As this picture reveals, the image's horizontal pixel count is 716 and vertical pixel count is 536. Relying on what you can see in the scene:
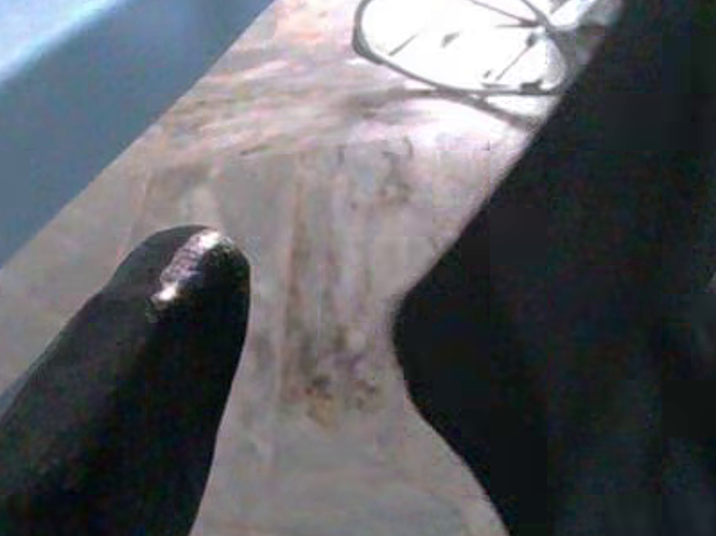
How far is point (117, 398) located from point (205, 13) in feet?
0.816

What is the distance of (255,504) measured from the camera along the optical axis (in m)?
0.918

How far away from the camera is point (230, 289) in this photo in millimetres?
96

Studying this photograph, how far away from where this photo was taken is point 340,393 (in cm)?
102.1

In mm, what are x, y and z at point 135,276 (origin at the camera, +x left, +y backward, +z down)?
(25, -85, 1)

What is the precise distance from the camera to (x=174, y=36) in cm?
26.9

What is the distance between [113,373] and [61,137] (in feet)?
0.573

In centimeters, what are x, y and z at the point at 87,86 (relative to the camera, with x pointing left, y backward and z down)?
(8.2, -23.1, -5.6)

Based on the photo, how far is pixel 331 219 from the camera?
1322 millimetres

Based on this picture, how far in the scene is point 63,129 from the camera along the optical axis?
0.735ft

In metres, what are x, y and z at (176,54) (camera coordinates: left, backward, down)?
(0.066, -0.273, -0.078)

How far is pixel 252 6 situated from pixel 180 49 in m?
0.062

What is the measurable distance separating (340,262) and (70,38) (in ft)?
3.306

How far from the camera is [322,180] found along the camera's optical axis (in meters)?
1.421

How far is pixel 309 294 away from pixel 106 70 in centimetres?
94.8

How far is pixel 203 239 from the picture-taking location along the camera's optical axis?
0.315ft

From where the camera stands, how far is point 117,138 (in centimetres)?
24.9
